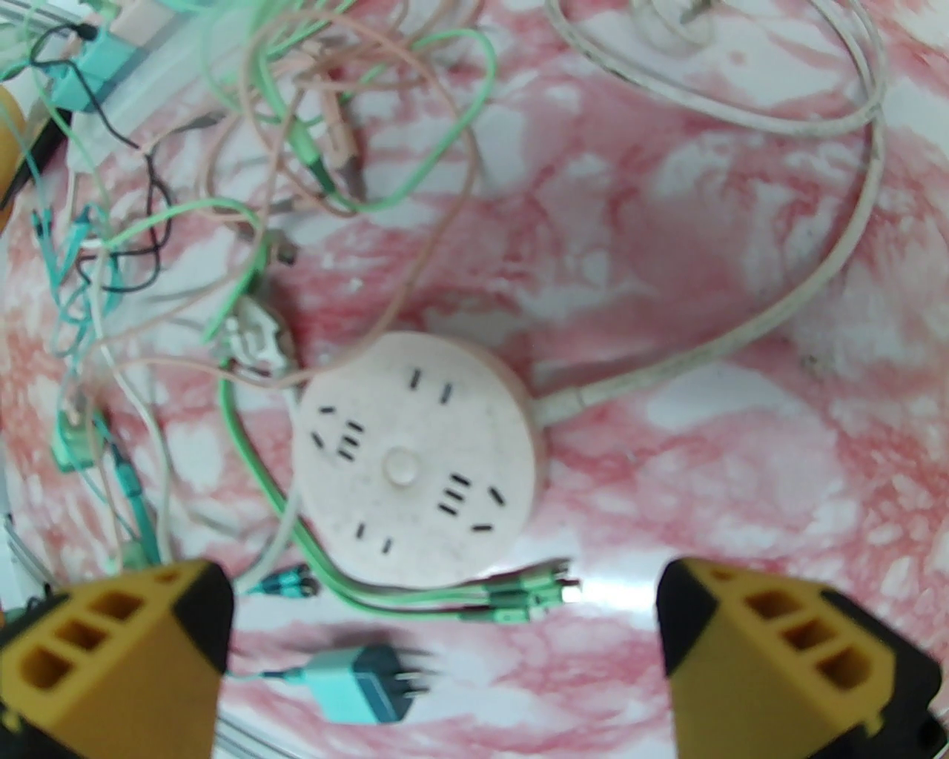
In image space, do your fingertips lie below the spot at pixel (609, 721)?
No.
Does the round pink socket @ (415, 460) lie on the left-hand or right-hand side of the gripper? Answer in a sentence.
It's left for the round pink socket @ (415, 460).
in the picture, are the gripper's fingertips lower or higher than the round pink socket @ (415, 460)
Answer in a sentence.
In the picture, the gripper's fingertips appear lower than the round pink socket @ (415, 460).
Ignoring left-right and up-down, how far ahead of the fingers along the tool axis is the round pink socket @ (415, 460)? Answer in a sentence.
I'd say 8.6 centimetres.
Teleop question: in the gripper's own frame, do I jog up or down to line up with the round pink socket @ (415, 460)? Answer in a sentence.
The gripper should go down.
